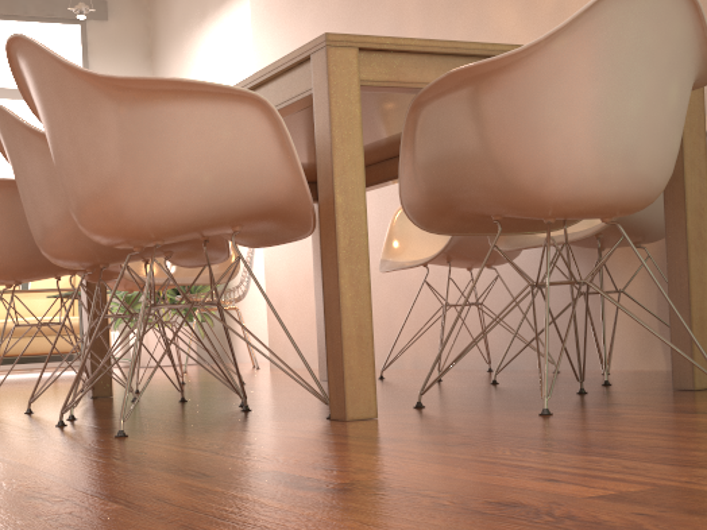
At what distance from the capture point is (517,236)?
3.78m

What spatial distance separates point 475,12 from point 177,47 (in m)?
5.78

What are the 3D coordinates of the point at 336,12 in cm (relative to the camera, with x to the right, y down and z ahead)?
(-9, -128, 623)

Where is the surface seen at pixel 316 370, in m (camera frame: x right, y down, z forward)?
(-0.20, 0.55, 6.24)

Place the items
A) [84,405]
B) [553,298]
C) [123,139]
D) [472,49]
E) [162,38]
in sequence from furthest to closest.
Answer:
[162,38] > [553,298] > [84,405] > [472,49] > [123,139]

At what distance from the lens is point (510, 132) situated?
2.51 metres

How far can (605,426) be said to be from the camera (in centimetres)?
206

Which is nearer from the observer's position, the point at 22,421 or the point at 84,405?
the point at 22,421

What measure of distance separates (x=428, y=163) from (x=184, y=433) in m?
0.84

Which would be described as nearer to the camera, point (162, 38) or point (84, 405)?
point (84, 405)

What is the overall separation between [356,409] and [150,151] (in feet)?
2.25

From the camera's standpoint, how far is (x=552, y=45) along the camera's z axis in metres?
2.44

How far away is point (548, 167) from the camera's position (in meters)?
2.50

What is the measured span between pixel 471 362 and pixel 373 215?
109cm

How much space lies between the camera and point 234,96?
249cm

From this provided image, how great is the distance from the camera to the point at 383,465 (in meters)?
1.62

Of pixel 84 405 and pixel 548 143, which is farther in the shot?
pixel 84 405

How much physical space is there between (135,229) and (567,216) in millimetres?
924

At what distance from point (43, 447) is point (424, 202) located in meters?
1.06

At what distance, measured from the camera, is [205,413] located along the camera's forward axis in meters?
3.00

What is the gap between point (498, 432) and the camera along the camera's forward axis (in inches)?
80.9

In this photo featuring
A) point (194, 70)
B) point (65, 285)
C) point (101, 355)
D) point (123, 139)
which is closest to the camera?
point (123, 139)

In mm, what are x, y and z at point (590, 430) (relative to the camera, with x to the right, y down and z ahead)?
(394, 278, 1996)
